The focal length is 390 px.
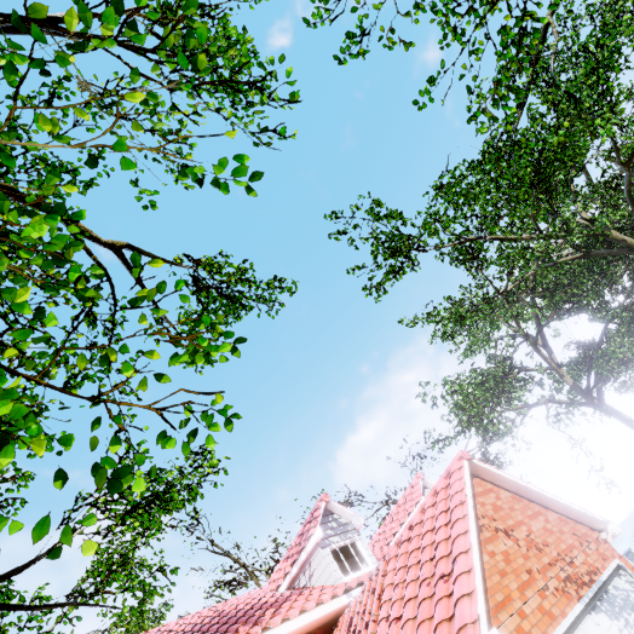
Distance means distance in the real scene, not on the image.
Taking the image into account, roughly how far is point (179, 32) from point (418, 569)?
11732 mm

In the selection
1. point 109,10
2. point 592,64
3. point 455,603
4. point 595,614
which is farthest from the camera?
point 592,64

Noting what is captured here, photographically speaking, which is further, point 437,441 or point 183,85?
point 437,441

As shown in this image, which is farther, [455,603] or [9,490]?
[9,490]

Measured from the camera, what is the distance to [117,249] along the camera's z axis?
373 inches

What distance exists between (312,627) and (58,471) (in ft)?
34.3

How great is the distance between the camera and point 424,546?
25.6 ft

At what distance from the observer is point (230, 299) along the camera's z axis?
12493 millimetres

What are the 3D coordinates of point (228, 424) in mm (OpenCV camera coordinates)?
(-880, 1068, 4057)

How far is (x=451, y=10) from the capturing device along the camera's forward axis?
17.5ft

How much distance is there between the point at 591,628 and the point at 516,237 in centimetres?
1578

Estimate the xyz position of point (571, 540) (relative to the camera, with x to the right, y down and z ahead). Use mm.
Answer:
(5557, 4810, 8370)

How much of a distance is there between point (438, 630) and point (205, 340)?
5.47 m

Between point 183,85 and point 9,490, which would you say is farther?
point 9,490

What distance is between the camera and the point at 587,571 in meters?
7.65

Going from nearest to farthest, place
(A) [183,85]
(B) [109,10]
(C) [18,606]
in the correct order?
(B) [109,10]
(A) [183,85]
(C) [18,606]

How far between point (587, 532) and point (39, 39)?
12.4 metres

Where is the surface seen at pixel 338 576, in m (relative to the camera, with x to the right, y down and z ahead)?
(0.71, 7.87, 12.29)

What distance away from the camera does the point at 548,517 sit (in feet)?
28.8

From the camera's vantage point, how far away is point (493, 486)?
882 centimetres

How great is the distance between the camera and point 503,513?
8.09 m

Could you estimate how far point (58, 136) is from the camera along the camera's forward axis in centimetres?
307

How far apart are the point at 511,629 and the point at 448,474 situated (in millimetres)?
3370
